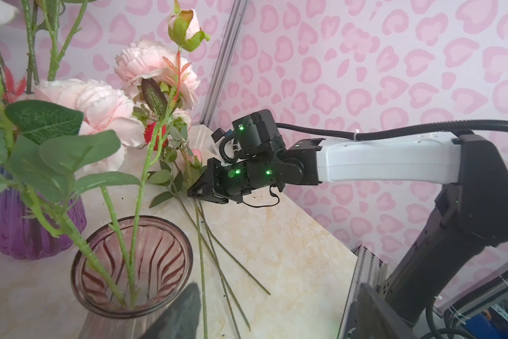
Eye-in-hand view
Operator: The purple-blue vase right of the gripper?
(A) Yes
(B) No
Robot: B
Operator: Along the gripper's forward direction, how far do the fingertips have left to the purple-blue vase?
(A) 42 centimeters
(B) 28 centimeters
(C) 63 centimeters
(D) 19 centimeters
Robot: D
